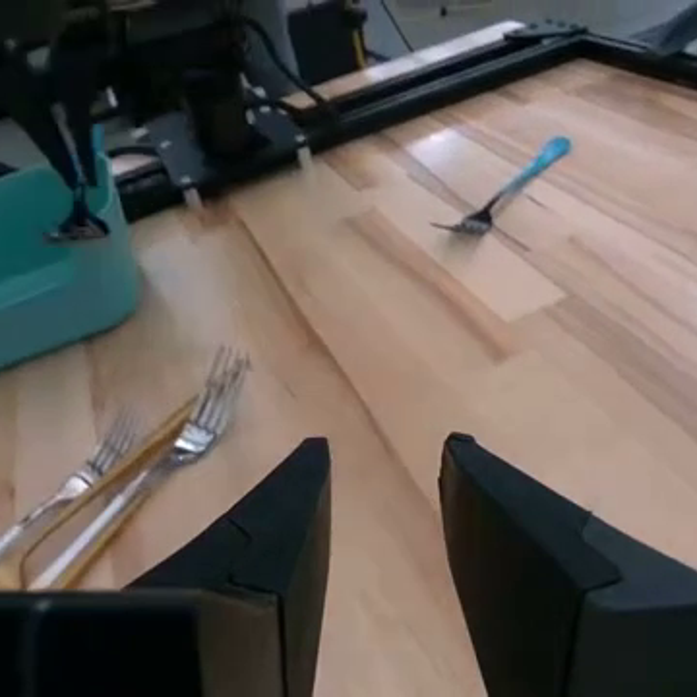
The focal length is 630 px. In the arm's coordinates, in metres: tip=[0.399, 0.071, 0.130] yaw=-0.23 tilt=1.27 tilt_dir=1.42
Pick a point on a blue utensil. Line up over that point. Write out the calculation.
Blue utensil: pixel (477, 223)
Where the gripper would land: below the image
Offset right in the image ≈ 0.058 m
Offset up in the image ≈ 0.315 m
Image right, in the arm's axes = (cos(yaw), sin(yaw)) = (cos(-0.23), sin(-0.23)) = (0.974, -0.228)
Image up, in the arm's axes = (-sin(yaw), cos(yaw)) = (0.228, 0.974)
Move = offset right · image right + offset up · image up = 0.058 · (0.974, -0.228) + 0.315 · (0.228, 0.974) = (0.128, 0.294) m
Goal = tip + move = (0.399, 0.071) + (0.128, 0.294) = (0.527, 0.365) m
Distance to move = √(0.128² + 0.294²) = 0.321 m
Lined up to begin with (within 0.02 m)? 0.321 ≥ 0.02, so no
